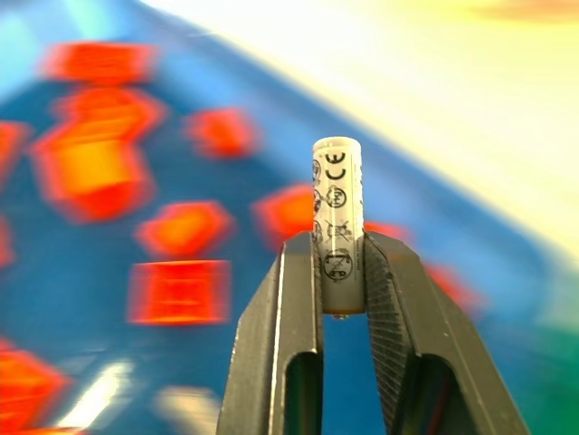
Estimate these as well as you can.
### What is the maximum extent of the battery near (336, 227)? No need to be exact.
Around 5 centimetres, longest side.

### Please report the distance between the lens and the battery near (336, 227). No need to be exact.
Roughly 9 centimetres.

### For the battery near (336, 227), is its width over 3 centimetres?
No.

